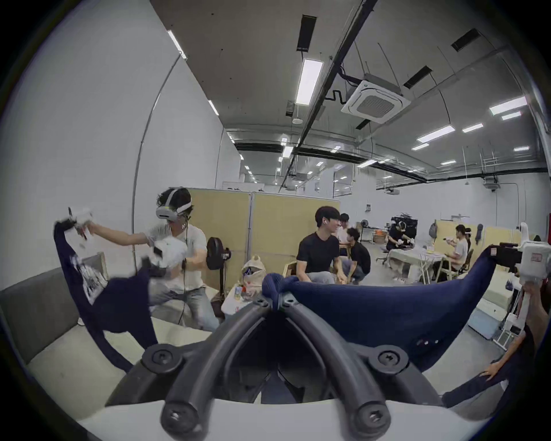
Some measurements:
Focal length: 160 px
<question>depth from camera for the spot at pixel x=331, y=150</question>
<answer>635.1 cm</answer>
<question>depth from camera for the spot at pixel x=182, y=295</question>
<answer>103.3 cm</answer>
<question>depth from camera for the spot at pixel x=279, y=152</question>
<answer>647.4 cm</answer>
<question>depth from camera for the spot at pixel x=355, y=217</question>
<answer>725.0 cm</answer>
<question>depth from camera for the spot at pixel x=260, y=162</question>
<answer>679.0 cm</answer>
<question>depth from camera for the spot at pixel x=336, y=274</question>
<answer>143.4 cm</answer>
